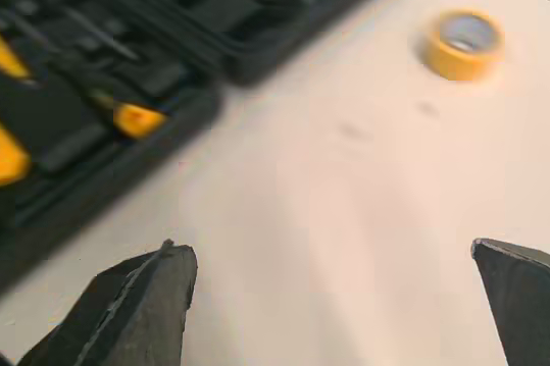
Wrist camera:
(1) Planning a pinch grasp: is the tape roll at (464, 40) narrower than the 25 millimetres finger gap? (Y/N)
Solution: N.
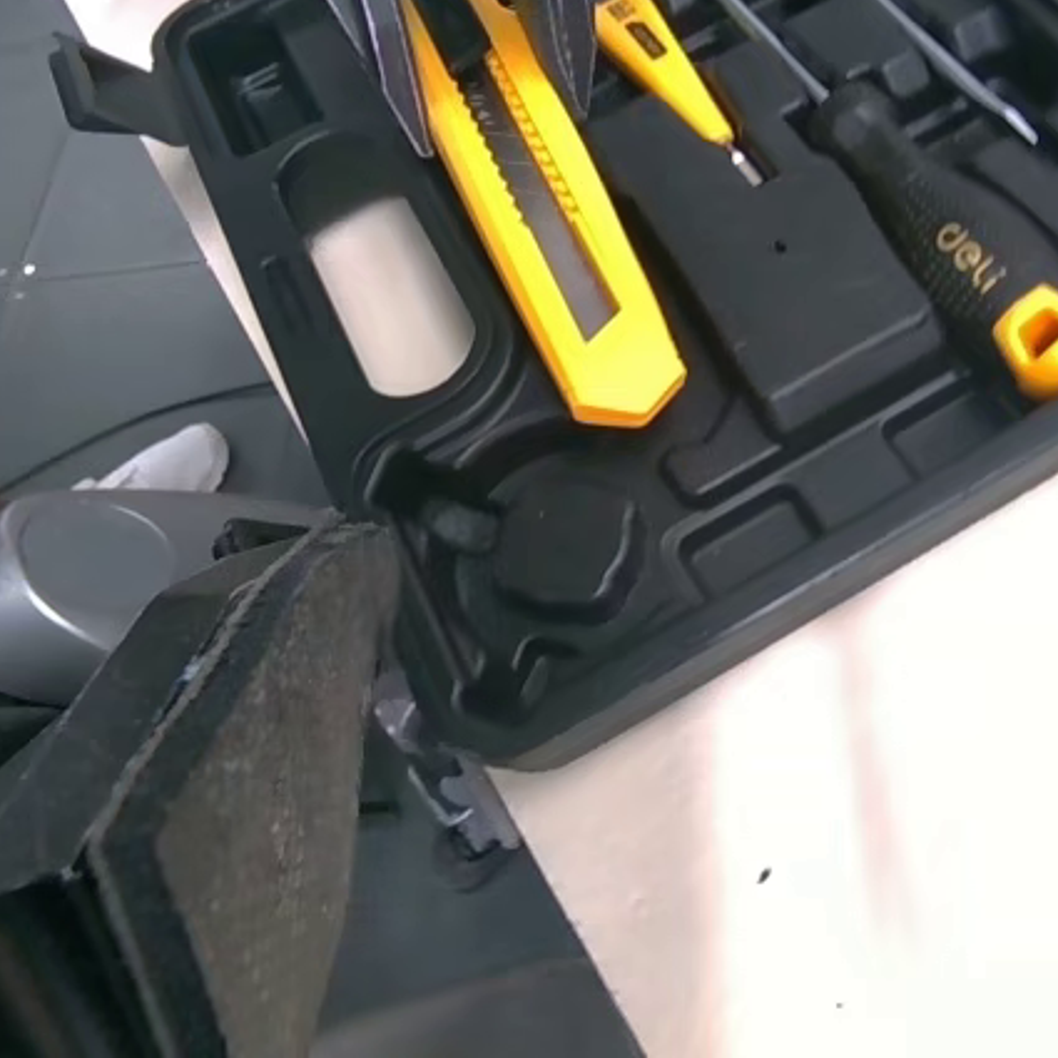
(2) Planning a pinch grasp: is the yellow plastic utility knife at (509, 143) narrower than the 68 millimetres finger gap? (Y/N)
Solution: Y.
